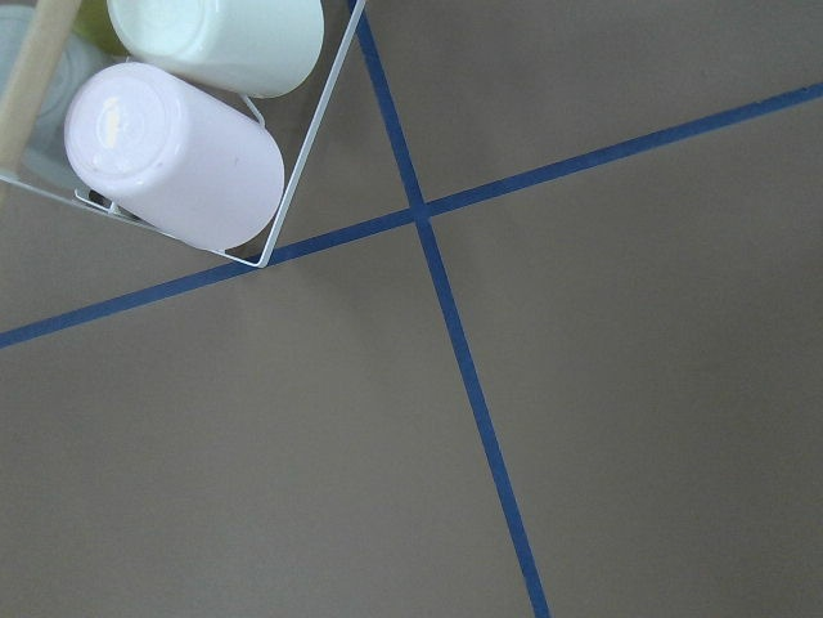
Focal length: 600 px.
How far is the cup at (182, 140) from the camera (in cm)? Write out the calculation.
Actual span ~ 6.0 cm
Edges: (140, 217), (208, 95)
Span in the image = sqrt((208 - 140)**2 + (217 - 95)**2) = 140 px
Depth = focal length * actual span / span in the image = 600 * 6.0 / 140 = 25.7 cm
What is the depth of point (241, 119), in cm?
28.7
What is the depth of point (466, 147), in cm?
39.6
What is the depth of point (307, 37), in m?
0.30
